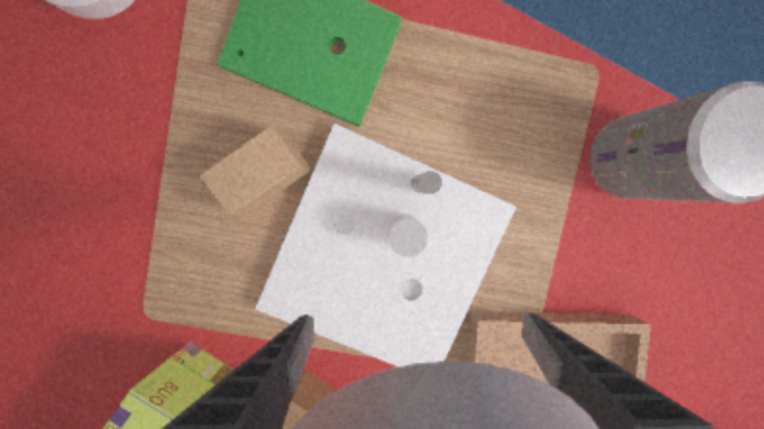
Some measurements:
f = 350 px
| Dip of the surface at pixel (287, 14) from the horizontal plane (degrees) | 0 |
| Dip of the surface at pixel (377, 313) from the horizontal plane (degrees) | 0 |
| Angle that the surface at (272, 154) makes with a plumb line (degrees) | 90 |
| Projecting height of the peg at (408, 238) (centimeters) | 5 |
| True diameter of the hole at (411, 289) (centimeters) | 2 |
